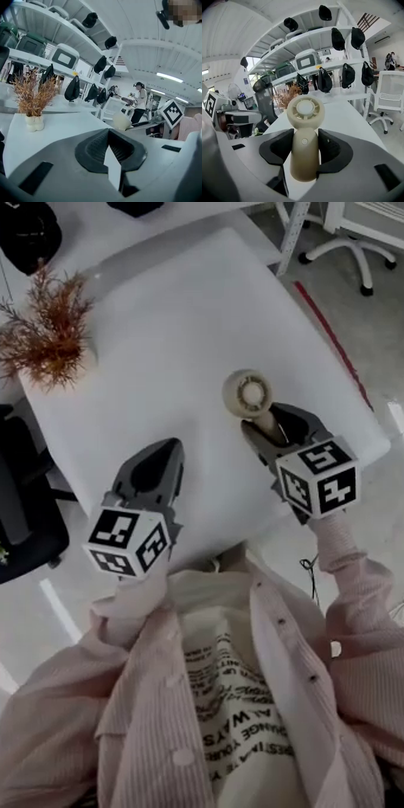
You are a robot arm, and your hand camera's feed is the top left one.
If you stretched a string from the fan at [121, 120] straight to the spot at [78, 49], how long would it be (meters)?

Approximately 1.13 meters

If you stretched a string from the spot at [129, 69] straight to the spot at [157, 61], how long would it be (meters)?

Approximately 1.50 meters

If you stretched a string from the spot at [61, 91] straight to the spot at [132, 61], how long would it be (meters)?

Approximately 4.40 meters

If you stretched a string from the spot at [110, 70] straight to the spot at [133, 69], how long would it be (meters)?

Approximately 3.01 meters

Depth estimate for the spot at [157, 61], please. [meters]

Approximately 1.46 meters

distance from camera to the fan at [121, 120] (meters)?

Approximately 0.18 meters

